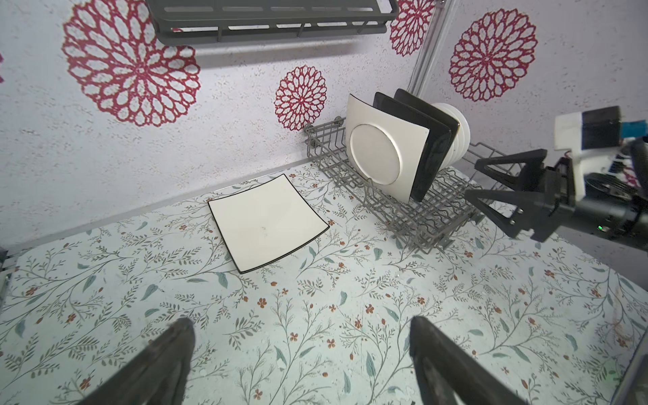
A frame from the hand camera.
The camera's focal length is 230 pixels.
Operator: What distance is there between pixel 436,119 and pixel 502,88 in cm? Return JSON.
Robot: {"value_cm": 29.0}
Operator: Estimate how far pixel 336,116 lies from pixel 159,190 in the physical scene. Measure in cm. Return JSON.
Robot: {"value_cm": 55.6}
Operator: How far back from the lens is pixel 95,101 in cm? Return JSON.
Robot: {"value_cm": 42.6}
